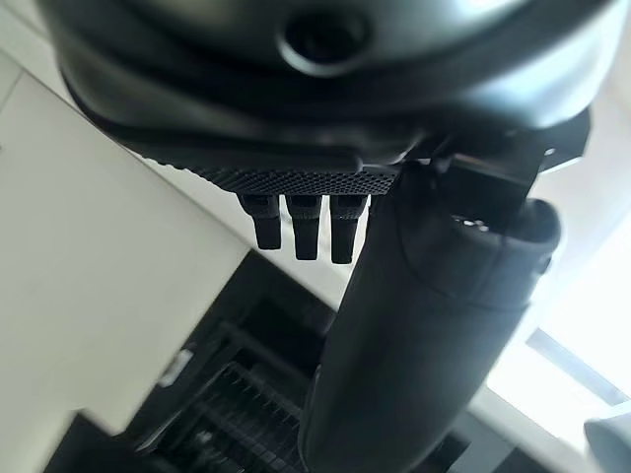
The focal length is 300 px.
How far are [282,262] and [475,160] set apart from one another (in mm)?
355

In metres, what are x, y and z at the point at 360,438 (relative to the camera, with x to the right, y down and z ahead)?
(0.009, 0.057, 0.090)

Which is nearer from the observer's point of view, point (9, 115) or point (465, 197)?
point (465, 197)

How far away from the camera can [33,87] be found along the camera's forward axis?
413mm

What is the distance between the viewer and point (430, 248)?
0.067m

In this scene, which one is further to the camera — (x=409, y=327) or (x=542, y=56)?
(x=409, y=327)

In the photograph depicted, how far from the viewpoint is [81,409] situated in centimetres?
44.6

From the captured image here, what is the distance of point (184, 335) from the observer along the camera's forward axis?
0.430 metres

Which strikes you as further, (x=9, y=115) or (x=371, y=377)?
(x=9, y=115)

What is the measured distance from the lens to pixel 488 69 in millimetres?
46

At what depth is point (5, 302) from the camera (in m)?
0.443

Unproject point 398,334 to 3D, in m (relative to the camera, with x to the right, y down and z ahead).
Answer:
(0.017, 0.022, 0.076)

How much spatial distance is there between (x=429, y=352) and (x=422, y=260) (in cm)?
2.5

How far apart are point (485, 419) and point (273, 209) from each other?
42.5 centimetres

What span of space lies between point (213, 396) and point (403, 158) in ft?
1.554

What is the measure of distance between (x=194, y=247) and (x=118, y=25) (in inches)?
16.20

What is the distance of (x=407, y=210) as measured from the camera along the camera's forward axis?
6.7cm

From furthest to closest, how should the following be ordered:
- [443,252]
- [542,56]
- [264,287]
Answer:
[264,287], [443,252], [542,56]

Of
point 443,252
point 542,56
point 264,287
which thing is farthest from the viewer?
point 264,287

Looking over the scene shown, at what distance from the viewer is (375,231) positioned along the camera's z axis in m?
0.074

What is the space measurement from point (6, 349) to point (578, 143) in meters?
0.690

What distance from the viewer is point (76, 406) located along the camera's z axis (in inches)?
17.60

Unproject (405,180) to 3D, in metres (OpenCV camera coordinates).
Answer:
(0.017, -0.015, 0.066)
